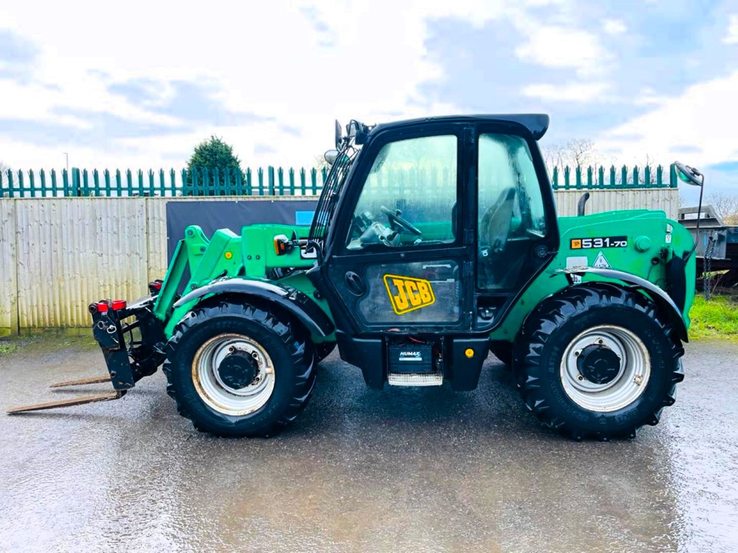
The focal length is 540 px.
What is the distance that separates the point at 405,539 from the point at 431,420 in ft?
5.35

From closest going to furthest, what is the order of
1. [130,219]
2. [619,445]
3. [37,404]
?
[619,445]
[37,404]
[130,219]

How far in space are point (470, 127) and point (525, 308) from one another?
1541 mm

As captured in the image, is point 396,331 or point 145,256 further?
point 145,256

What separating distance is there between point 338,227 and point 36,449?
2.74m

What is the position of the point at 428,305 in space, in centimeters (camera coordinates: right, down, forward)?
(44, 22, 401)

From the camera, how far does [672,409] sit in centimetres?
456

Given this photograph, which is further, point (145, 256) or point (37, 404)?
point (145, 256)

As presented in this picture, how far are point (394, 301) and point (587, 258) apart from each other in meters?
1.72

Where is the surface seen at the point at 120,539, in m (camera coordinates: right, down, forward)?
(-1.31, 1.38, 2.84)

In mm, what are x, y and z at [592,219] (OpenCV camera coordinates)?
(1941, -493, 4707)

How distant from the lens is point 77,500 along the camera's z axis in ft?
10.7

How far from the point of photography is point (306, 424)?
14.3ft

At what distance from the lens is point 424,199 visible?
3881mm

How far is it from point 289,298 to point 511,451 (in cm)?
195

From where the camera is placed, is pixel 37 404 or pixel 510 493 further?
pixel 37 404

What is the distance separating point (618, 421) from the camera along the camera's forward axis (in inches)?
153

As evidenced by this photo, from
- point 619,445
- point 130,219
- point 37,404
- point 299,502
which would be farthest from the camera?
point 130,219

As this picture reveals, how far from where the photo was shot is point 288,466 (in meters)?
3.64

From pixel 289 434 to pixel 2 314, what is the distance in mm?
6417

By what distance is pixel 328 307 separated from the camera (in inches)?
176

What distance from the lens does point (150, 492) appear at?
3.33 metres

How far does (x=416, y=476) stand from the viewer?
3.47 metres
